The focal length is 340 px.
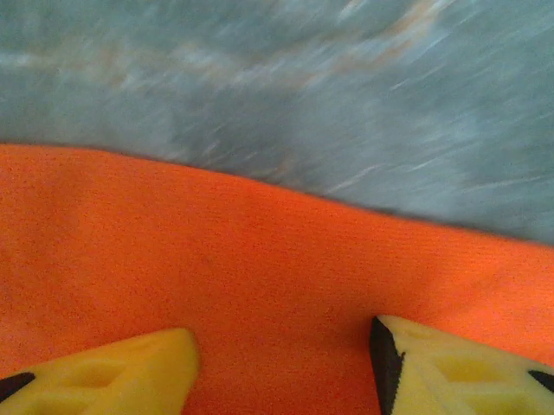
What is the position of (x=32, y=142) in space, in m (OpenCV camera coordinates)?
(-0.055, -0.015, 0.078)

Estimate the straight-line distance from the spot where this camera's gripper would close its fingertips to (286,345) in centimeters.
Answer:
0.4

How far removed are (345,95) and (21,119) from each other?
76 millimetres

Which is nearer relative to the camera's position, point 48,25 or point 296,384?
point 48,25

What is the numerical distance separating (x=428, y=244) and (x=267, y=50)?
0.208 feet

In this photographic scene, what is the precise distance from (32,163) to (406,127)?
90mm

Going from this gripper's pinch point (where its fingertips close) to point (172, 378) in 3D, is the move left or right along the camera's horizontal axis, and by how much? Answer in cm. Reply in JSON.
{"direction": "left", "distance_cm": 2.5}

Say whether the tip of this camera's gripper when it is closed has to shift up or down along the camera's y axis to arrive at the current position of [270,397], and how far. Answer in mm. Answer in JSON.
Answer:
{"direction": "down", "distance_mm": 19}

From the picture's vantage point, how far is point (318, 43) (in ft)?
0.262

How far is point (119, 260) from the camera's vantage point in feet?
0.268

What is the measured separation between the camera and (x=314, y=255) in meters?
0.085

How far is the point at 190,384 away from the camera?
0.094 metres

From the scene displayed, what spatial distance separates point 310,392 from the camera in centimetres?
9.6

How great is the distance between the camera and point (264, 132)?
8.3 cm

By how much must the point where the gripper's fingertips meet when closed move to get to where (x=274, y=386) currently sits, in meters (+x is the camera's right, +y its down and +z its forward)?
(-0.001, 0.015, 0.001)

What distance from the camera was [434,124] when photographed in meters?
0.088

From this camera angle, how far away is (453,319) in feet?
0.315

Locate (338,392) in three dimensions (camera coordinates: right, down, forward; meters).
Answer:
(0.019, 0.053, 0.096)

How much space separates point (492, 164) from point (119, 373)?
105 mm

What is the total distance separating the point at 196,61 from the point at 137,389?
70 mm

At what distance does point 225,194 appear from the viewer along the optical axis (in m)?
0.081

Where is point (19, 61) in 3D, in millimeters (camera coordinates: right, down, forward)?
(-55, -32, 74)
